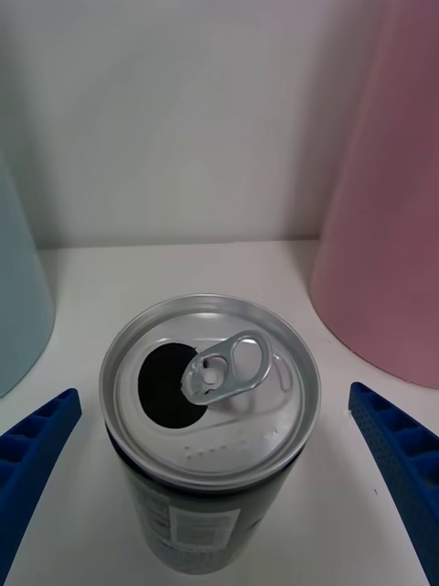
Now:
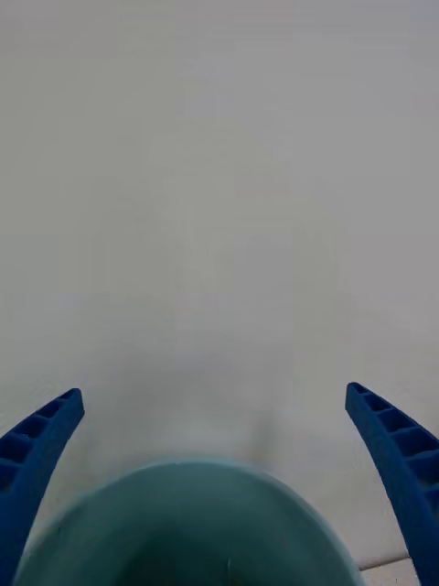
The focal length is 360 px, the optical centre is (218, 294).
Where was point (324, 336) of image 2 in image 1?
out of view
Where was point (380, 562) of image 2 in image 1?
[233, 236]
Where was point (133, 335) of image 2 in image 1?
out of view
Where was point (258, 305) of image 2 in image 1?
out of view
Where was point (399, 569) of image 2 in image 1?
[255, 247]
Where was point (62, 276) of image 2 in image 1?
out of view
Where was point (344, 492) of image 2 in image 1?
[147, 42]
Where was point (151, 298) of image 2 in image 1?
out of view
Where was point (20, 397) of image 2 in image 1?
out of view
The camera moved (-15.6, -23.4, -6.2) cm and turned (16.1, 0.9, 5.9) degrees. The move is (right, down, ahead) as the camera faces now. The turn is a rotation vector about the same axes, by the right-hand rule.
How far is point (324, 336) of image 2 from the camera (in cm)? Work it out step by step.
Same point in image 1: out of view, so can't triangulate
Estimated depth ≈ 23.5 cm
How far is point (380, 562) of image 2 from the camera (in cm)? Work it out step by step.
Same point in image 1: (233, 236)
Lens distortion: small
Corrected for the turn = (233, 236) rotated by (-16.1, -0.9, -5.9) degrees = (226, 337)
Parallax in y = 337 - 562 = -225 px
Pixels from centre = 337 - 294 = 43 px
Depth = (focal length · move down - pixels from centre · move ahead) / parallax = (360 · (-23.4) - 43 · (-6.2)) / (-225) = (-8424 - (-266.6)) / (-225) = -8157.4 / (-225) = 36.3 cm
